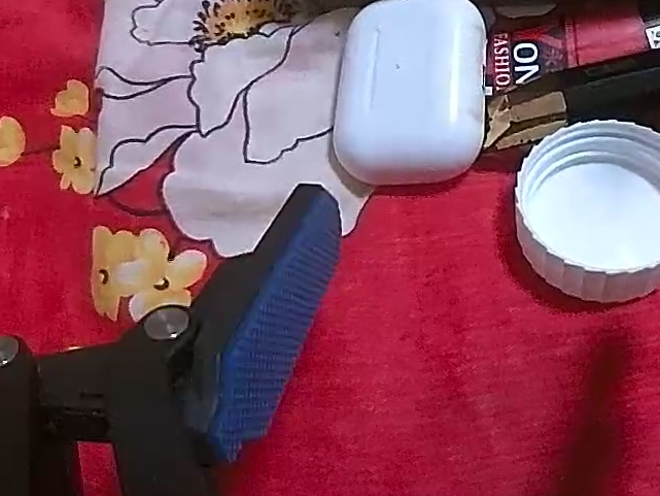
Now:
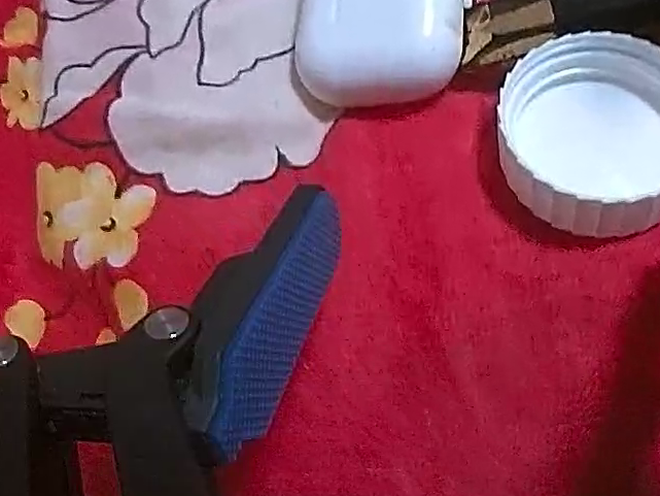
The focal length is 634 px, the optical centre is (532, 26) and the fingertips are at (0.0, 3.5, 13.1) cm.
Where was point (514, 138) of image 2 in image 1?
[530, 215]
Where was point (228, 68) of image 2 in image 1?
[271, 147]
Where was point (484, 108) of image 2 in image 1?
[503, 188]
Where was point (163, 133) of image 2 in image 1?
[213, 204]
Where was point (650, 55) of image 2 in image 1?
[651, 139]
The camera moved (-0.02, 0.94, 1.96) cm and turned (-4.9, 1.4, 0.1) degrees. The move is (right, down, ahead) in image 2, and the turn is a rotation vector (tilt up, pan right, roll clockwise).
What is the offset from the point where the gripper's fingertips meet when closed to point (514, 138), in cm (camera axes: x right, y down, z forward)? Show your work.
Match in image 1: (530, 215)
Lens distortion: too large to triangulate
Estimated depth ≈ 14.7 cm
Right of the camera = (x − centre x) × depth ÷ focal length = (514 − 532) × 14.7 ÷ 634 = -0.4 cm
Down from the camera = (y − centre y) × depth ÷ focal length = (138 − 26) × 14.7 ÷ 634 = 2.6 cm
Offset = (right, down, depth) − fingertips = (-0.4, 2.6, 14.7) − (0.0, 3.5, 13.1) = (-0.4, -0.9, 1.6) cm
Is that point where the fingertips would close? no
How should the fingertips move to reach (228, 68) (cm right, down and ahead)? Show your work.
Match in image 1: (271, 147)
Lens distortion: too large to triangulate
Estimated depth ≈ 15.1 cm
Right of the camera ≈ -7.9 cm
Down from the camera ≈ 1.1 cm
Offset = (right, down, depth) − fingertips = (-7.9, 1.1, 15.1) − (0.0, 3.5, 13.1) = (-7.9, -2.4, 2.0) cm
Is that point where the fingertips would close? no
